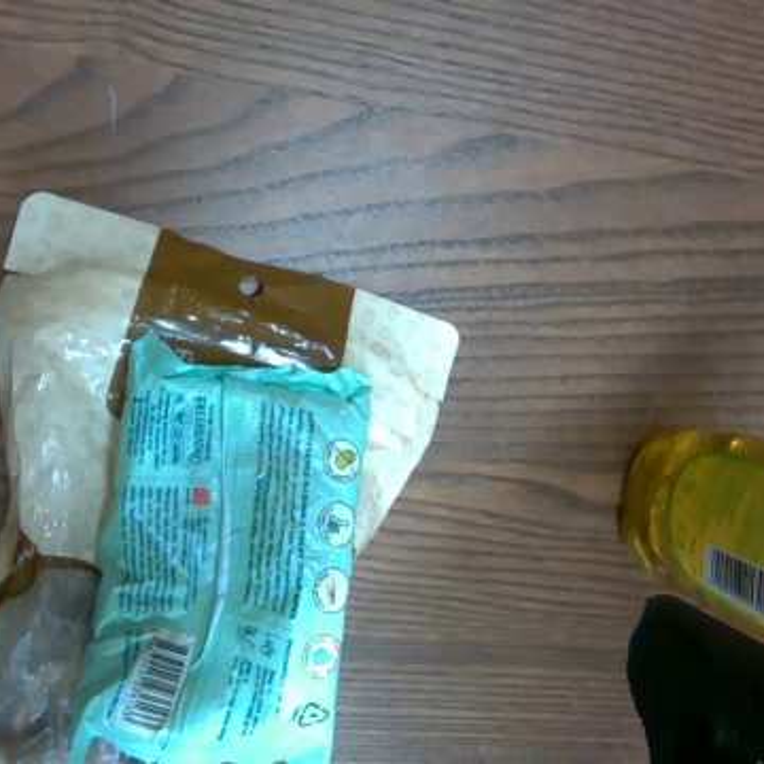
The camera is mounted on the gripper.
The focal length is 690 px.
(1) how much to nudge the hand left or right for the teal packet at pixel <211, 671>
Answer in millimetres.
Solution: left: 22 millimetres
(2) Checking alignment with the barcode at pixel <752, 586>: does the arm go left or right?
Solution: right
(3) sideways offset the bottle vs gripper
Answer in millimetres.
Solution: right: 152 millimetres
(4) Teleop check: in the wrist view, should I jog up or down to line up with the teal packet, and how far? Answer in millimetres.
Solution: down: 90 millimetres
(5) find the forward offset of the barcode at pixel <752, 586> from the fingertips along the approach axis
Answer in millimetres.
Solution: roughly 101 millimetres
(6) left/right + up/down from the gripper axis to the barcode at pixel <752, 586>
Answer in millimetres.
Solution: right: 151 millimetres, down: 85 millimetres
